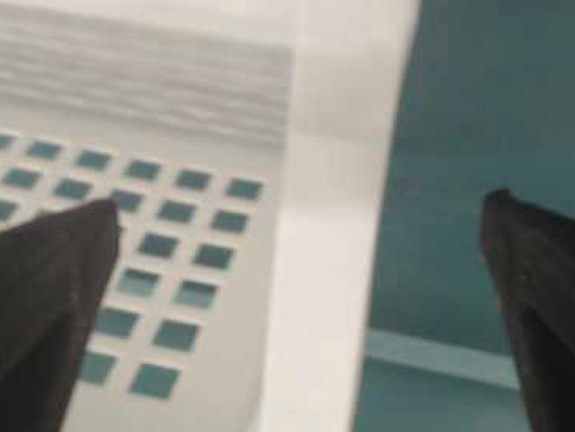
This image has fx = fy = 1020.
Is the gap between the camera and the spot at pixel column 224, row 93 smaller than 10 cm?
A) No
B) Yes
A) No
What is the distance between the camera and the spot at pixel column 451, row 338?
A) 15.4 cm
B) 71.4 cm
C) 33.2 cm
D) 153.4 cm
C) 33.2 cm
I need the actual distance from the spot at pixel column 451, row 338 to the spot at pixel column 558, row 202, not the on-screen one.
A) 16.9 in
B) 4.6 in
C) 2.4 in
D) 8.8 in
C) 2.4 in
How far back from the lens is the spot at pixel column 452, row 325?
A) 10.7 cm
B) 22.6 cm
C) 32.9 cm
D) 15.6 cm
C) 32.9 cm
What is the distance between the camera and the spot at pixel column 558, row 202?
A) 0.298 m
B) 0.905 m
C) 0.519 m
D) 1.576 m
A) 0.298 m
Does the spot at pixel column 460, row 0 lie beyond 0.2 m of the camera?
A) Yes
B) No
A) Yes
